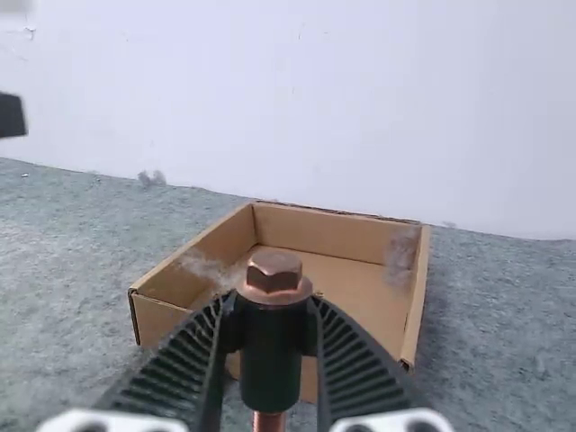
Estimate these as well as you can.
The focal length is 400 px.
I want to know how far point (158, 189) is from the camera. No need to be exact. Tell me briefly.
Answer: 50 centimeters from the camera.
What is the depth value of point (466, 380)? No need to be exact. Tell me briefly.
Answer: 22 centimeters from the camera.
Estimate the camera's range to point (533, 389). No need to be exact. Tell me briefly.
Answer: It's roughly 21 centimeters from the lens.
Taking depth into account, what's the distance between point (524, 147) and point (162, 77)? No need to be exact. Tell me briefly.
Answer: I get 39 centimeters.
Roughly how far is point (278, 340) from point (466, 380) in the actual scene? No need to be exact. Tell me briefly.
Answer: Approximately 16 centimeters.
